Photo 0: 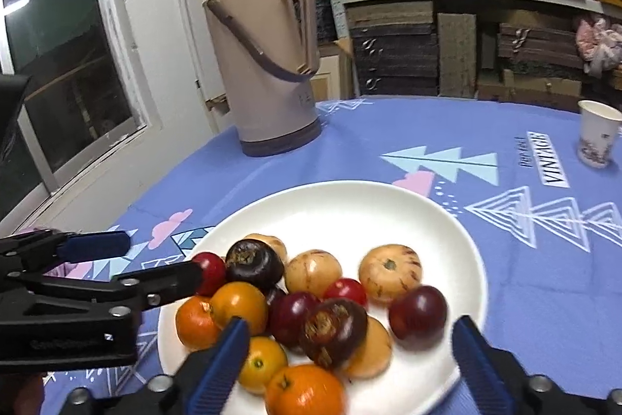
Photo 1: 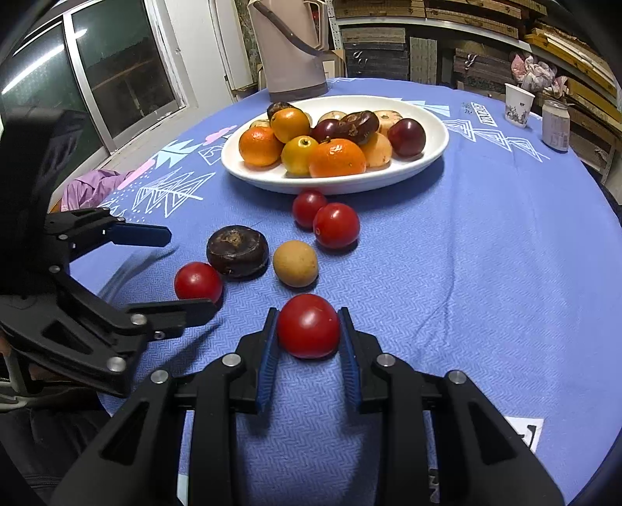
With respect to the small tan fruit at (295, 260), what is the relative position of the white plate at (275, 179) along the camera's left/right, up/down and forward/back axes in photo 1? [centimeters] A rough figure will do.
left by 2 / up by 6 / forward by 3
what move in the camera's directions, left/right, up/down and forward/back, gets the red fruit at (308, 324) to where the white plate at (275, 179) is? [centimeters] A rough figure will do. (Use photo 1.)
left by 2 / up by 9 / forward by 7
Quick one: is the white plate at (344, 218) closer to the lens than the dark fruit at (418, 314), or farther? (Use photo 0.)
farther
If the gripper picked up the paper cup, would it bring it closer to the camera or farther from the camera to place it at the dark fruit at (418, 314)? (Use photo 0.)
closer
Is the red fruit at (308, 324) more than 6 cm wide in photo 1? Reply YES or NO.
NO.
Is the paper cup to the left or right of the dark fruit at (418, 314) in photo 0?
right
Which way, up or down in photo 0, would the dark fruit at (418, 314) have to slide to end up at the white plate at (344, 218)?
up
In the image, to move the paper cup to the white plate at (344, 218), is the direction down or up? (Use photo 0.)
down
